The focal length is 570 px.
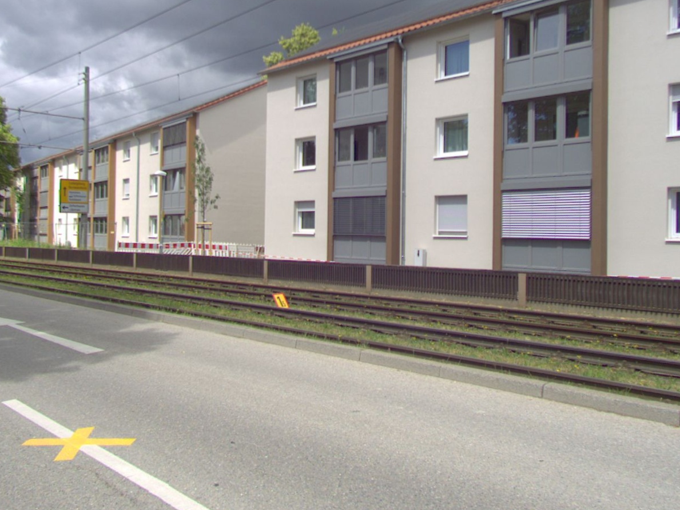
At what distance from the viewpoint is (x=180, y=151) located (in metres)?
32.1

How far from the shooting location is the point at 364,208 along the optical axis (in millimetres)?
23395

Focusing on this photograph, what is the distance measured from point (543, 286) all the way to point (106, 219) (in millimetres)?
35861

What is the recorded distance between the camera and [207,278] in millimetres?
19103

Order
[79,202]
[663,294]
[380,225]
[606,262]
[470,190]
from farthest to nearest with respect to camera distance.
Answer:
[79,202], [380,225], [470,190], [606,262], [663,294]

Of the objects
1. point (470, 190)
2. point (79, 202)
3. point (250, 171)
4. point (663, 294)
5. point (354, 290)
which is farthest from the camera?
point (250, 171)

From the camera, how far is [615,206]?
1585 cm

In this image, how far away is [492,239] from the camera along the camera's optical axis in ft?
60.0

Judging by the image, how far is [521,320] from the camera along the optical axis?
409 inches

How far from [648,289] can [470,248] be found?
338 inches

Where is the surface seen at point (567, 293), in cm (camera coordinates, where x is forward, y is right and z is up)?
(1124, 436, -70)

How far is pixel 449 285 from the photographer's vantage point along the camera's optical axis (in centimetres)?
1294

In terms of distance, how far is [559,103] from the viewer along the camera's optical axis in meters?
16.3

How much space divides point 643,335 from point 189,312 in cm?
793

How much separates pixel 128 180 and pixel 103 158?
444 cm

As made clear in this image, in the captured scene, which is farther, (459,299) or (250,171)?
(250,171)

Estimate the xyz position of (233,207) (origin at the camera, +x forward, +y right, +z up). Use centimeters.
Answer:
(3273, -618, 265)

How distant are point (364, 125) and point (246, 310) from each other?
11568 millimetres

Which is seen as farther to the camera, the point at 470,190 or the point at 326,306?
the point at 470,190

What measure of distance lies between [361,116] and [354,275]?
27.7 ft

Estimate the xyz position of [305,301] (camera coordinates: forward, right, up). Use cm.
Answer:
(1257, -76, -98)

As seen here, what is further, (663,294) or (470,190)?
(470,190)

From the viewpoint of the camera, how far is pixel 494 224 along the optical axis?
57.9 feet
